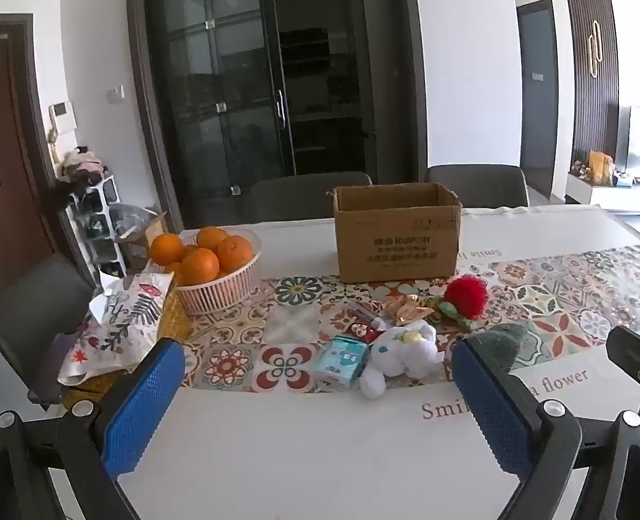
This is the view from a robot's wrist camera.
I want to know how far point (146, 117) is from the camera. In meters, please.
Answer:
Estimated at 1.516 m.
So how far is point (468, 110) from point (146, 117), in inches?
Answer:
That's roughly 69.9 in.
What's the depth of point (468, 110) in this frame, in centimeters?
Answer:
It's 145.8 cm away.
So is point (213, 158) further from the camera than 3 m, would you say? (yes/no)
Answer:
No
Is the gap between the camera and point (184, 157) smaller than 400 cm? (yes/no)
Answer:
Yes
